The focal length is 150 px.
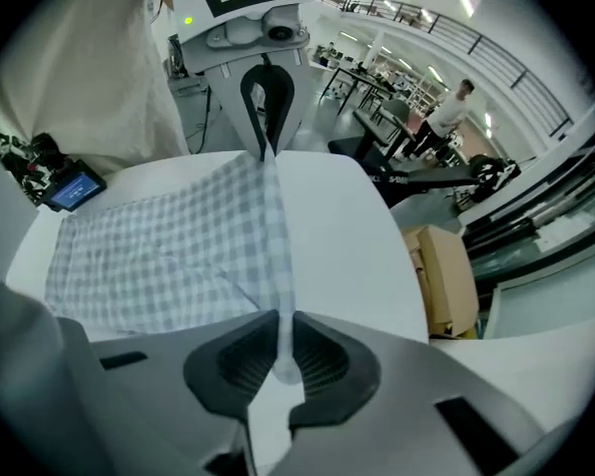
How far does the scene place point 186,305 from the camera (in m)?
0.149

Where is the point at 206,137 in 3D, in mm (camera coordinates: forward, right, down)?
(1349, -1001, -1136)

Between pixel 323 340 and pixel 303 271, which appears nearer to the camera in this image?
pixel 323 340

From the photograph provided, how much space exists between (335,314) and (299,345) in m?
0.150

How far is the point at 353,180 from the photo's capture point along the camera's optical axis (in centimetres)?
36.2

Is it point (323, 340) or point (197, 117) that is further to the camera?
point (197, 117)

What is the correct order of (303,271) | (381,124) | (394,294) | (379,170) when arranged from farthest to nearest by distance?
(381,124) → (379,170) → (394,294) → (303,271)

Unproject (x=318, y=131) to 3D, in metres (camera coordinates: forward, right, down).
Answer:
(1.811, 0.296, -1.438)

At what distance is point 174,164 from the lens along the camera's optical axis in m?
0.229

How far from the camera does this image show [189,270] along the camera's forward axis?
175mm

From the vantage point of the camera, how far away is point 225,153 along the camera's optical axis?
275 millimetres

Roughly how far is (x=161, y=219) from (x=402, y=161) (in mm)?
3098

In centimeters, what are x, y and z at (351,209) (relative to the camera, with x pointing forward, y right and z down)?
(31.9, 11.7, -6.1)

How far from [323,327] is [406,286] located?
31.7cm

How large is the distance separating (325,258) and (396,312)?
0.628 ft

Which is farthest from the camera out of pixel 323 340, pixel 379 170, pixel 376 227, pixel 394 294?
pixel 379 170

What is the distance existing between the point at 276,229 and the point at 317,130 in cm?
224.1

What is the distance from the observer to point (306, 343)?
0.084m

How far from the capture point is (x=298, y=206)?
0.277 meters

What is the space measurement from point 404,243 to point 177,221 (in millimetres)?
479

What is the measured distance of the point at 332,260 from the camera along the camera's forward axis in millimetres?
258

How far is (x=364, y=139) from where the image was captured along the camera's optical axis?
0.676 meters

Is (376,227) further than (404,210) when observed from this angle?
No
